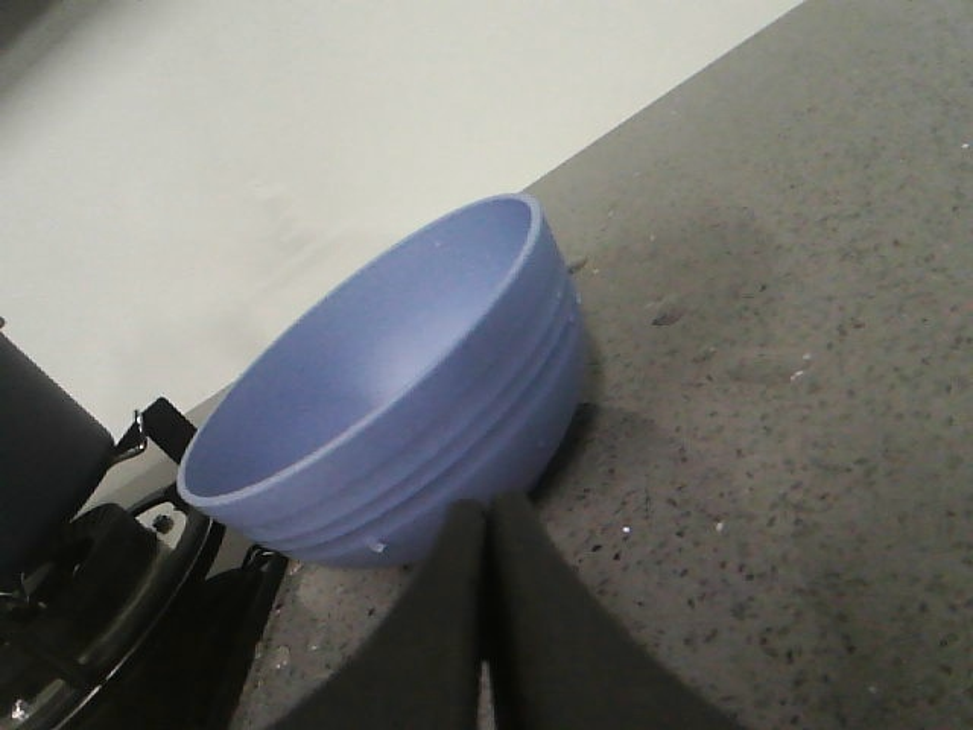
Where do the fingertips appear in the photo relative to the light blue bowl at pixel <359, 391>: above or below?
Below.

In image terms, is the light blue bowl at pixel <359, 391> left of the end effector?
Yes.

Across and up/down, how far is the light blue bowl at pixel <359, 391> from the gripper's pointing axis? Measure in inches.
2.2 inches left, 2.3 inches down.

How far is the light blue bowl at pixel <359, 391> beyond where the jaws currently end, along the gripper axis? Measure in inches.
7.7 inches.

